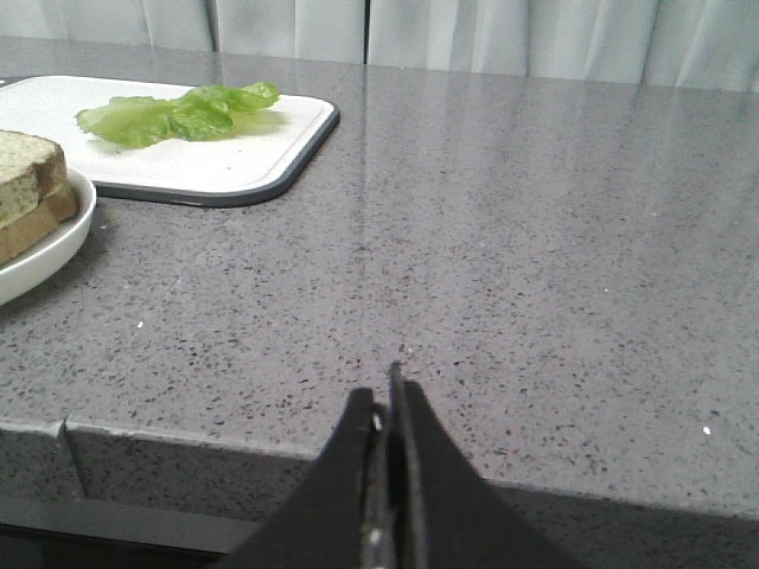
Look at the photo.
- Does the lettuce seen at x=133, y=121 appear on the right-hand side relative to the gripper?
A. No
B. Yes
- A. No
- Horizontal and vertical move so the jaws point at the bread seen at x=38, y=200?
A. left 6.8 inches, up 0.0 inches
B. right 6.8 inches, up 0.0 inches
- A. left 6.8 inches, up 0.0 inches
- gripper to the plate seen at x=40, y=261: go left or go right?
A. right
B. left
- B. left
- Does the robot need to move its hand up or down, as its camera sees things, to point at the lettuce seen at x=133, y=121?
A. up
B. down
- A. up
